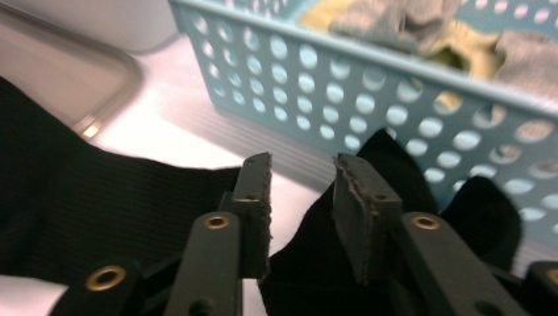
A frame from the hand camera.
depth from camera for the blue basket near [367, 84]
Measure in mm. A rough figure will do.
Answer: 122
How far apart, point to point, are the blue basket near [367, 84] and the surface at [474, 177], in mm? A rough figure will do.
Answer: 61
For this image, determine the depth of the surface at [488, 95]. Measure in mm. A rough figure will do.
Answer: 98
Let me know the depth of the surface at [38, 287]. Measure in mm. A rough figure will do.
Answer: 138
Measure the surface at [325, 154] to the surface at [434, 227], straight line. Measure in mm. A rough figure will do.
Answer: 114
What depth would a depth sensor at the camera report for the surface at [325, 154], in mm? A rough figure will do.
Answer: 179
